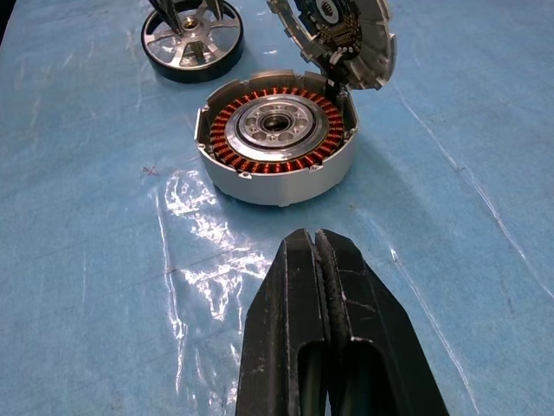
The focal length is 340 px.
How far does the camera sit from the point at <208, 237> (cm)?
About 18.3cm
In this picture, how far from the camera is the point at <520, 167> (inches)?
About 7.7in
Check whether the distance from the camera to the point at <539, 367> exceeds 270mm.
Nope
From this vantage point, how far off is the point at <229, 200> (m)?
About 0.197m
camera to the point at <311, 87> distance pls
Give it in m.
About 0.216m
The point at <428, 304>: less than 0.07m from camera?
Nope
